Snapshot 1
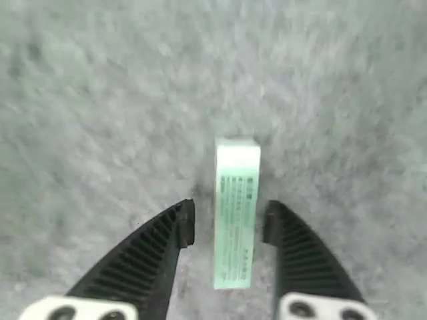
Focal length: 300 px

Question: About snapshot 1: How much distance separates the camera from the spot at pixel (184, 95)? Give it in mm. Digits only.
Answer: 119

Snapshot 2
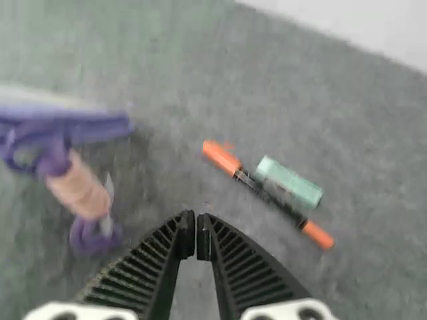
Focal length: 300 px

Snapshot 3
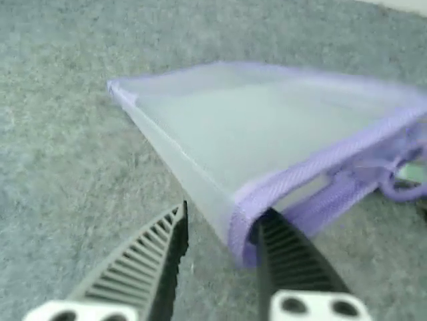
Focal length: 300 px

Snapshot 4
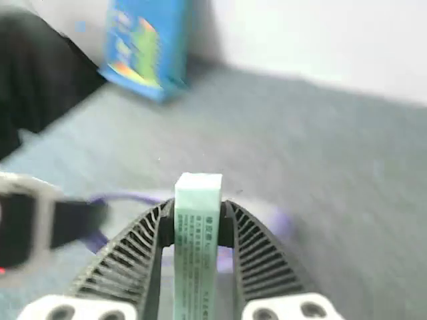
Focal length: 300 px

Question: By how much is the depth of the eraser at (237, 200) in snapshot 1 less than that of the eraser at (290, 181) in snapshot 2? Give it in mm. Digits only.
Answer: 155

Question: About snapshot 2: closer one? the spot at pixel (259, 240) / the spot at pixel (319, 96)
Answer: spot at pixel (259, 240)

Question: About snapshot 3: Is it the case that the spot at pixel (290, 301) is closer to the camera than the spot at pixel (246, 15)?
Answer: yes

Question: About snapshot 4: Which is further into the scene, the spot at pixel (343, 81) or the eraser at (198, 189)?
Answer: spot at pixel (343, 81)

